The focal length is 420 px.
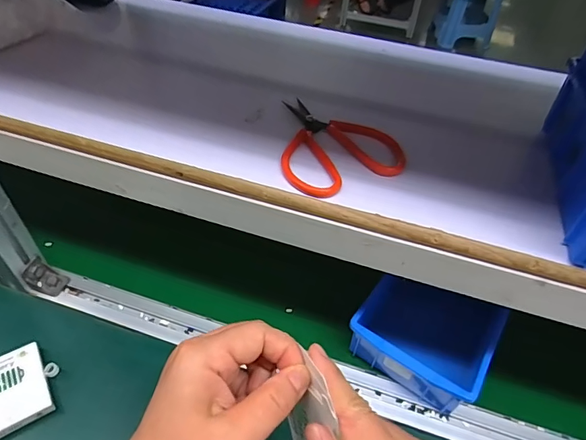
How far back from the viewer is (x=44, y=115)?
0.491 m

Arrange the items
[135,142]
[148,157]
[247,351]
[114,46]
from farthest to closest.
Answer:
[135,142] → [114,46] → [148,157] → [247,351]

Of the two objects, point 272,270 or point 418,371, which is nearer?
point 418,371

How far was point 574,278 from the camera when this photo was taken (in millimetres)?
286

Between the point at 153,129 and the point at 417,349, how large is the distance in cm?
43.2

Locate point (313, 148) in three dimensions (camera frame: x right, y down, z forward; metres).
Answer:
(0.017, -0.059, 0.349)

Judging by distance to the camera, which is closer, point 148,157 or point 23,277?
point 148,157

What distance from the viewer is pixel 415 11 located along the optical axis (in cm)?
237.6

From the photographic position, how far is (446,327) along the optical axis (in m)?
0.466

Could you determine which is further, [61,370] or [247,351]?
[61,370]

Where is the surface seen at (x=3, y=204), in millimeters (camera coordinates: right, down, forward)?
(-299, -16, 438)

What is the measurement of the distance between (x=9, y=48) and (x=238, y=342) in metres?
0.407

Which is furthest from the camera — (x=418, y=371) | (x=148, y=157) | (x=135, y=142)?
(x=135, y=142)

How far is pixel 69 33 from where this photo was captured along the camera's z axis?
47.4 centimetres

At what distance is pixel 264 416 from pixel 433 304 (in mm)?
313

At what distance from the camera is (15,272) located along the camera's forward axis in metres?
0.477

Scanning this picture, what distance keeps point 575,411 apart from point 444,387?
0.215 meters

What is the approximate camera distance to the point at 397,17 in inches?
93.98

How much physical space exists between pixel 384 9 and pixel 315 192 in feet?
8.187

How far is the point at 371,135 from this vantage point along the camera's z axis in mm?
363

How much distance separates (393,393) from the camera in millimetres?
451

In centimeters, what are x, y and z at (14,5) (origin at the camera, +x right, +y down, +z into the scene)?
(-27.4, -21.1, 41.7)
